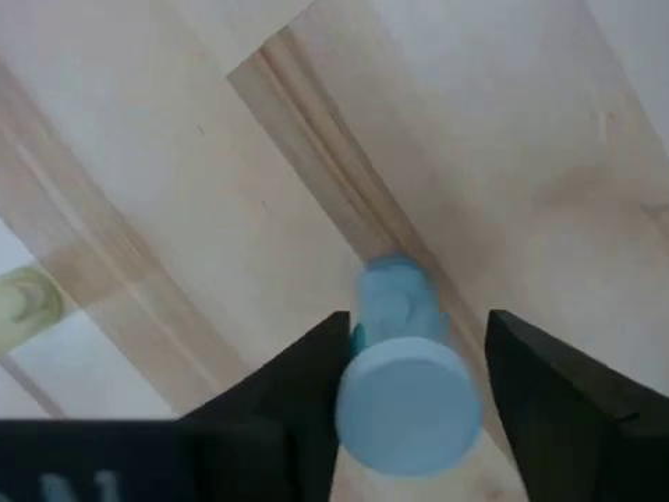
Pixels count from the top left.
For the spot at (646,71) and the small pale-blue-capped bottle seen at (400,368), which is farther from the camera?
the spot at (646,71)
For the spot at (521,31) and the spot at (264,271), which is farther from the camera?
the spot at (264,271)
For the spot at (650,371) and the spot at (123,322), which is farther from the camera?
the spot at (123,322)
